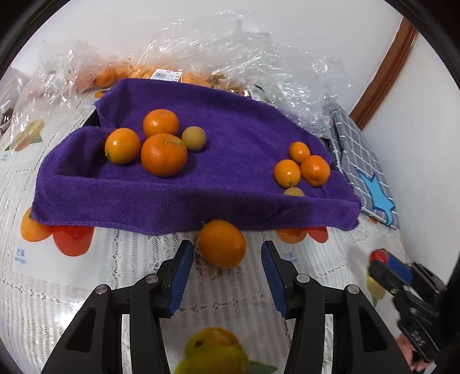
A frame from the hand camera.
**Question:** If you read the image row by row starting at the bottom edge, which of the small brown-green round fruit near column 194, row 137 or the small orange near column 221, row 242 comes up first?
**Answer:** the small orange

**Question:** If the small brown-green round fruit near column 194, row 137 were put where the small orange near column 221, row 242 is and the small orange near column 221, row 242 where the small brown-green round fruit near column 194, row 137 is, would the small orange near column 221, row 242 be moving away from the camera?
**Answer:** yes

**Question:** If the small brown-green round fruit near column 194, row 137 is ranked as more distant from the camera than the small orange near column 221, row 242, is that ranking correct or wrong?
**Answer:** correct

